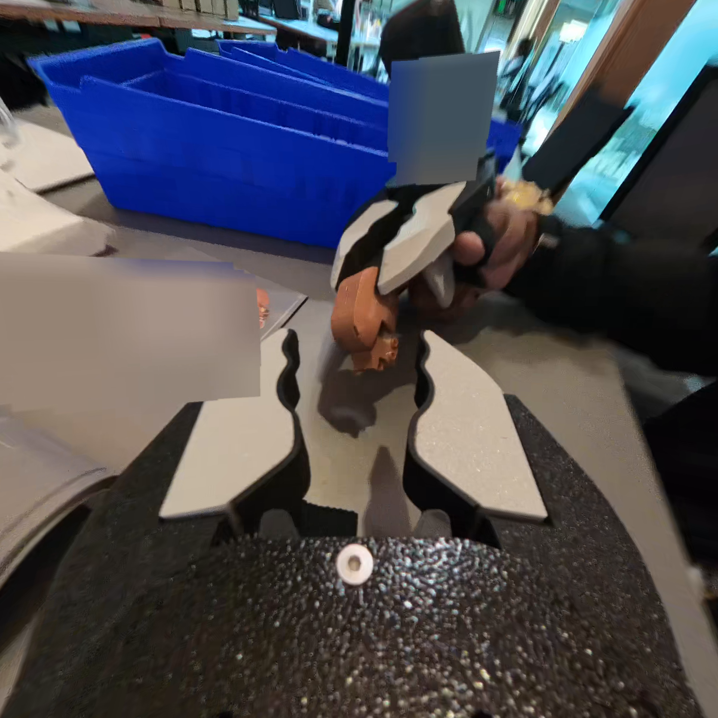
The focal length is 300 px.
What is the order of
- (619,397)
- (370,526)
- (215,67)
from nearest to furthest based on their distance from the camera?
(370,526) → (619,397) → (215,67)

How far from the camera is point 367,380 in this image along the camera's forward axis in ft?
0.74

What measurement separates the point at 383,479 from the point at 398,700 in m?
0.15

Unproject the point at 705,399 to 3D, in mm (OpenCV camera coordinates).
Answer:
(275, 32, 239)

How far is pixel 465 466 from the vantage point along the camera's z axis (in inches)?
2.72

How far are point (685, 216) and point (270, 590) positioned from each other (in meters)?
0.98

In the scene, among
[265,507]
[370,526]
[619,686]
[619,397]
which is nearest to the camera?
[619,686]

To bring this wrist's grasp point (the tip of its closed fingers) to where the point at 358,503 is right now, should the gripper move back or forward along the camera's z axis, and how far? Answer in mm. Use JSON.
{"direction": "forward", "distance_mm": 26}

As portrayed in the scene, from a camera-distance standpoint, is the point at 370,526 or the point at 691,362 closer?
the point at 370,526

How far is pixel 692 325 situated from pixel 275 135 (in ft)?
1.28

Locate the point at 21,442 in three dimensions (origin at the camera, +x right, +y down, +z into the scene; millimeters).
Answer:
(-141, 35, 126)

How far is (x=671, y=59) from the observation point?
3.19m

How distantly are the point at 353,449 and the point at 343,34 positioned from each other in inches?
61.29

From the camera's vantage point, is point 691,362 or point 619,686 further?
point 691,362

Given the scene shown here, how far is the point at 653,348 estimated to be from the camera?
291 mm

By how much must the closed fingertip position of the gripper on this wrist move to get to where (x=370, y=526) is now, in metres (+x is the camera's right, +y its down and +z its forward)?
(0.007, 0.101, 0.019)

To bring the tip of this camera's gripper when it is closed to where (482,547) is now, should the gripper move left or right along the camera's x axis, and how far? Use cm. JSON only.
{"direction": "right", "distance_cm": 2.2}

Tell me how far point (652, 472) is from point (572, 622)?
265mm

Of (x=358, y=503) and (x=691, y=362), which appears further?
(x=691, y=362)

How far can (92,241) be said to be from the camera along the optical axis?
0.774 ft

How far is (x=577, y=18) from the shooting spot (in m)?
4.05

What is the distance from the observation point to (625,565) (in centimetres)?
5.3

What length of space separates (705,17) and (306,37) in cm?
392.8

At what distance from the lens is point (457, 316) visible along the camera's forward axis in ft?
0.88

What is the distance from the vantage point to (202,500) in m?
0.06

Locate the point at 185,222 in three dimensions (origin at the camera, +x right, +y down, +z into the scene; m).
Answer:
(-0.175, -0.138, 0.305)

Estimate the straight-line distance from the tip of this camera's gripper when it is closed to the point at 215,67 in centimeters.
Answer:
43.5
